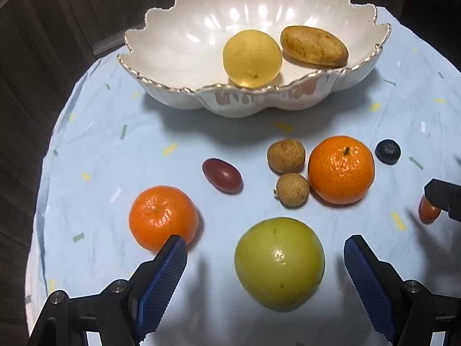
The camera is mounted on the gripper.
* **the reddish date @ (219, 172) long side (centimeters):** 3.4
* **the reddish date @ (219, 172) measured width (centimeters):** 1.9
* **the yellow-green fruit @ (280, 256) depth value (centimeters):** 10.8
